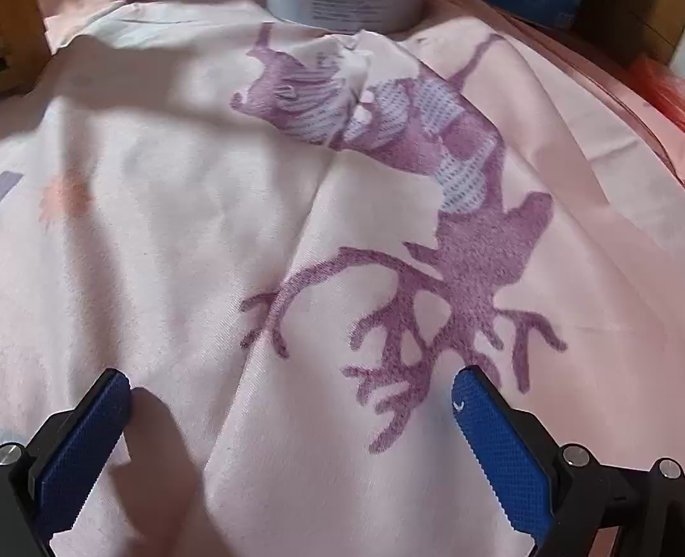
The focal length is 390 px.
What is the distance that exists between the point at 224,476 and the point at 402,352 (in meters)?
0.066

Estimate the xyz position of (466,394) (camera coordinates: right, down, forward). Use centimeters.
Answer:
(3.6, 3.3, 10.5)

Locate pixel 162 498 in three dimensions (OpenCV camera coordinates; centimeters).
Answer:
(-4.9, 6.4, 9.1)

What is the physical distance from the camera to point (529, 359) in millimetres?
117

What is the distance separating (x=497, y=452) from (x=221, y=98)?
7.60 inches

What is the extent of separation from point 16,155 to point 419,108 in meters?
0.216

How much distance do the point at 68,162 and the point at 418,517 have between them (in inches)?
7.85

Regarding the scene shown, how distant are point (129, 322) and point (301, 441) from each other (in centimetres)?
6.8

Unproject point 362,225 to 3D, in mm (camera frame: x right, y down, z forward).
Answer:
(7, -20, 144)

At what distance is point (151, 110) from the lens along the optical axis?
0.172 meters

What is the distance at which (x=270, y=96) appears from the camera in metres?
0.181

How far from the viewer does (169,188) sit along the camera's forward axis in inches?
5.75

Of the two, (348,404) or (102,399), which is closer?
(102,399)

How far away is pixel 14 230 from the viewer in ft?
0.419

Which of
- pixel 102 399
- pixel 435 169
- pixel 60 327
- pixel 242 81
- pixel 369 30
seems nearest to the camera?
pixel 102 399

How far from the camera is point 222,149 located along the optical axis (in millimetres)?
159

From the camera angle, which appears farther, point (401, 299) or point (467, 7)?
point (467, 7)

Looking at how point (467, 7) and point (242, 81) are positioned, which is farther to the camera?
point (467, 7)

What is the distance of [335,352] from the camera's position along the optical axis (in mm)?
119

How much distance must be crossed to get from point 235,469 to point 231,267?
0.220 ft

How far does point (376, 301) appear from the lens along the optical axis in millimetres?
129

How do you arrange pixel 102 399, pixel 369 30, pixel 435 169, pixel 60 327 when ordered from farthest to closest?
1. pixel 369 30
2. pixel 435 169
3. pixel 60 327
4. pixel 102 399

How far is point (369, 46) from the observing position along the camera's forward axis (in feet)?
0.670
